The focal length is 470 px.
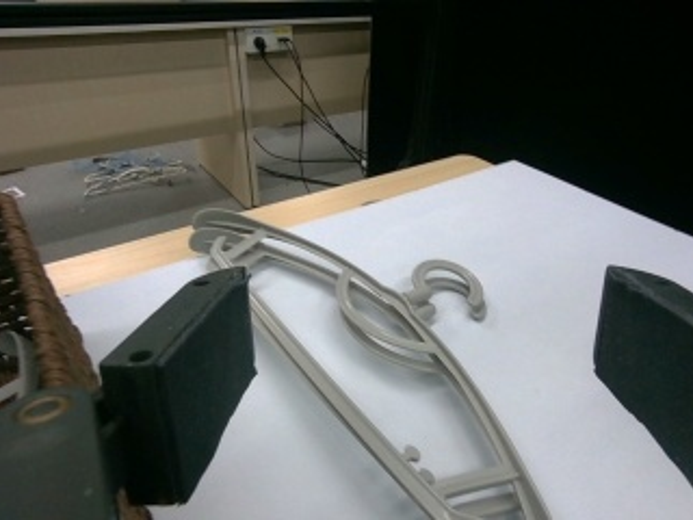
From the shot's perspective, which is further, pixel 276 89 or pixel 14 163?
pixel 276 89

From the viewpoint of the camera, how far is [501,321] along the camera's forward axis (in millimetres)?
408

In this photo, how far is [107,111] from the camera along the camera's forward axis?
1550mm

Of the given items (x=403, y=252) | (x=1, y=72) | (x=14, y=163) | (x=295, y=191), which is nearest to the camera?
(x=403, y=252)

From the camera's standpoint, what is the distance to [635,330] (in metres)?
0.085

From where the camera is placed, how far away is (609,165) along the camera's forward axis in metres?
0.992

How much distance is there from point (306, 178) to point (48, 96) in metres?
0.963

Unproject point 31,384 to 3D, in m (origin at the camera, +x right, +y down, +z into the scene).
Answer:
(-0.186, 0.074, 0.295)

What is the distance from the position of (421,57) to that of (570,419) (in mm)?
1339

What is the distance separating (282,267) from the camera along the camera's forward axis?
0.469 m

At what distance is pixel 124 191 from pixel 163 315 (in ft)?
7.221

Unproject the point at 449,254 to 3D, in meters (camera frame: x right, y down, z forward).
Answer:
(0.111, -0.006, 0.497)

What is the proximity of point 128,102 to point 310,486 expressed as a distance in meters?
1.583

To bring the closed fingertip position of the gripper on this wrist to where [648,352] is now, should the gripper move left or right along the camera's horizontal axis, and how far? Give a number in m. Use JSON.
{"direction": "right", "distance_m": 0.036}

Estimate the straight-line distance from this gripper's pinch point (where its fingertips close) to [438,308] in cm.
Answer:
31.8

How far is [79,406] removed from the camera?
0.065 metres

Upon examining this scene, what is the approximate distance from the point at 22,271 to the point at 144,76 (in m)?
1.498

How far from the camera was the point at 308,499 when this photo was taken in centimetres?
27.8

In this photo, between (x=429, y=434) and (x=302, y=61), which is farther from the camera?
(x=302, y=61)

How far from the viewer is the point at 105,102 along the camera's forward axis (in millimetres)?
1534

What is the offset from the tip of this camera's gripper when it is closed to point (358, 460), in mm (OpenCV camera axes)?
(-12, 120, 187)

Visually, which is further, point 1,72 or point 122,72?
point 122,72

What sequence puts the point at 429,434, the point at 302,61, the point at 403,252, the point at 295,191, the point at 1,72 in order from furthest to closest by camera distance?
the point at 295,191
the point at 302,61
the point at 1,72
the point at 403,252
the point at 429,434

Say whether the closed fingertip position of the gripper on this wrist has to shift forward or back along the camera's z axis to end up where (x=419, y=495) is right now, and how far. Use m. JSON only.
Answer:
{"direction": "forward", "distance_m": 0.137}

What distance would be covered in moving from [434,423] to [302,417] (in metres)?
0.091

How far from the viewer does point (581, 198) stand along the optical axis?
61.2cm

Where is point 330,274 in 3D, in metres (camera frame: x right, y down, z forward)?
(-0.014, 0.013, 0.434)
